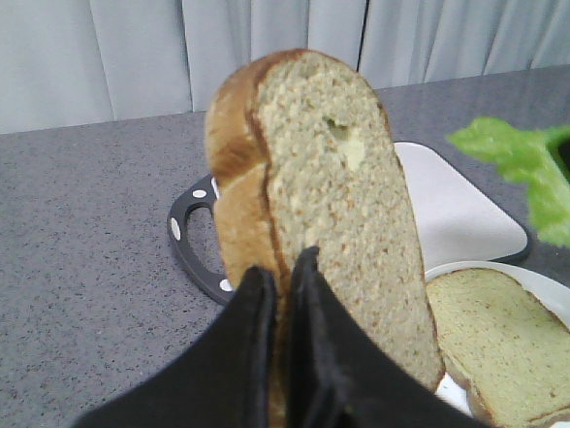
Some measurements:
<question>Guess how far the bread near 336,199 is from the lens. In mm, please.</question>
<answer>Close to 136 mm.</answer>
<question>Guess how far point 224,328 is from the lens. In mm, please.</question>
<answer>Close to 84 mm.</answer>
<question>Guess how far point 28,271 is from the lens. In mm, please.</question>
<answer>Close to 455 mm.</answer>
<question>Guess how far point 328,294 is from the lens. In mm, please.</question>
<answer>Close to 99 mm.</answer>
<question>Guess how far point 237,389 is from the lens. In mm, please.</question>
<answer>Close to 63 mm.</answer>
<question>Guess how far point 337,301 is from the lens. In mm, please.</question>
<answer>Close to 98 mm.</answer>
